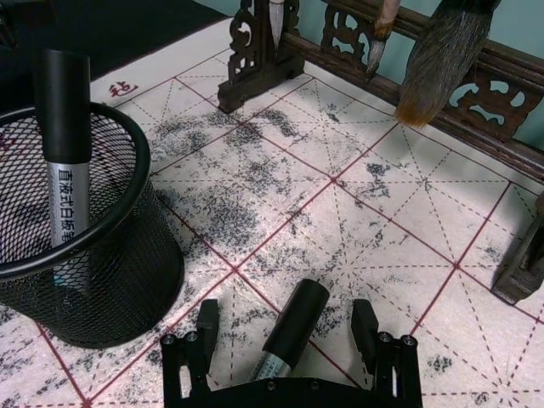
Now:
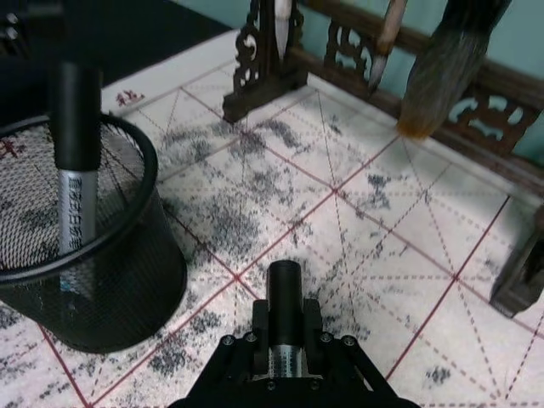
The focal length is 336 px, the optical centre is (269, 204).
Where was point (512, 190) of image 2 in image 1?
[513, 176]
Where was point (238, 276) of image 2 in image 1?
[236, 268]
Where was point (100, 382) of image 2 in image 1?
[98, 377]
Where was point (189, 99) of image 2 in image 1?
[183, 89]
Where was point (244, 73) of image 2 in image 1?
[239, 61]
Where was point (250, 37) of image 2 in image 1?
[244, 24]
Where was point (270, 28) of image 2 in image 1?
[265, 13]
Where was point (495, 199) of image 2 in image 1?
[496, 185]
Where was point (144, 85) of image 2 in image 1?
[137, 75]
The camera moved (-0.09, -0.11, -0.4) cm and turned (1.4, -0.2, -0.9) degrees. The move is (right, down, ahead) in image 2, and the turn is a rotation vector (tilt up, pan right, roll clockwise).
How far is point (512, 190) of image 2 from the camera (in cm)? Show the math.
In image 1: (513, 176)
Lens distortion: small
With the camera's turn undone = (513, 176) rotated by (-1.4, 0.2, 0.9) degrees = (515, 188)
Parallax in x = 515 - 512 = 3 px, too small to triangulate
Depth ≈ 26.2 cm
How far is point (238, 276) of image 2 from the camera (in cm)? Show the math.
In image 1: (236, 268)
Lens distortion: small
With the camera's turn undone = (236, 268) rotated by (-1.4, 0.2, 0.9) degrees = (236, 276)
Parallax in x = 236 - 238 = -2 px, too small to triangulate
Depth ≈ 21.1 cm
